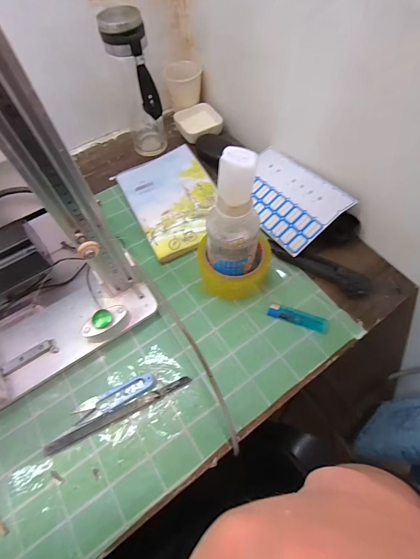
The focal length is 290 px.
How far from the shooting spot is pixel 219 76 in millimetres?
525

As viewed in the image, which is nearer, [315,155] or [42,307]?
[42,307]

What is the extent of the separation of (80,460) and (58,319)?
172 mm

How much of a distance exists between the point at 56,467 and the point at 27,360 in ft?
0.413

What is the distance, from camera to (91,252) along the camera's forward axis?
0.916ft

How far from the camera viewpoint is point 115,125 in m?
0.593

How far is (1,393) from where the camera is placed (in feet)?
1.068

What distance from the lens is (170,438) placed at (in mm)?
330

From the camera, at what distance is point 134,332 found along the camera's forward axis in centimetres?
38.8

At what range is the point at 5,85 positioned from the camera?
169 mm

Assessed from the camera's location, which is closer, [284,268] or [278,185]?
[284,268]

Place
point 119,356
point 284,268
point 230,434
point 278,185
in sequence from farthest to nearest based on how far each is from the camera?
point 278,185 → point 284,268 → point 119,356 → point 230,434

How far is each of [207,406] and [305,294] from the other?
20.0 centimetres

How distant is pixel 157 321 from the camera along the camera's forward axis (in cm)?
39.7

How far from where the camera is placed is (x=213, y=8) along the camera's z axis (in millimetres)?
449

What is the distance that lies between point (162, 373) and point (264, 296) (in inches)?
6.78

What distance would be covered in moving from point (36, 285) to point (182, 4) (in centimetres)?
53.7

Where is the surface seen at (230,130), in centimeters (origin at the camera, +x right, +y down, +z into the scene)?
(4.2, -30.5, 58.6)

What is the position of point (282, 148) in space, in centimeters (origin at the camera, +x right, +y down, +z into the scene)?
(12.4, -22.3, 48.7)

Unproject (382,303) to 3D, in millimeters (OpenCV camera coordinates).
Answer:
(235, 32, 391)

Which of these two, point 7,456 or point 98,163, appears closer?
point 7,456

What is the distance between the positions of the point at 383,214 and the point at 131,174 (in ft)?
1.364

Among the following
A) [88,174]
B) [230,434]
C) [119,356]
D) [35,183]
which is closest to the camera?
[35,183]
